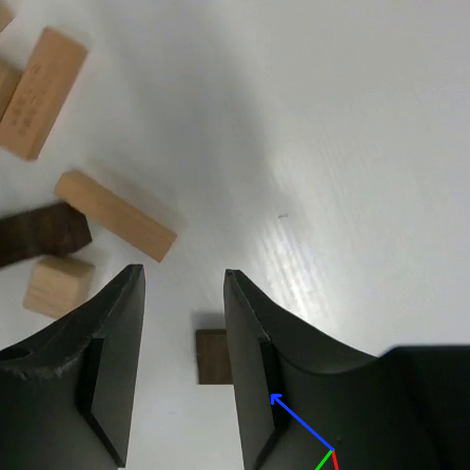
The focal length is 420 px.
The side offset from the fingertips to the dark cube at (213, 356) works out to 0.018 m right.
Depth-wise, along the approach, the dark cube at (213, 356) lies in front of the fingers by 0.020 m.
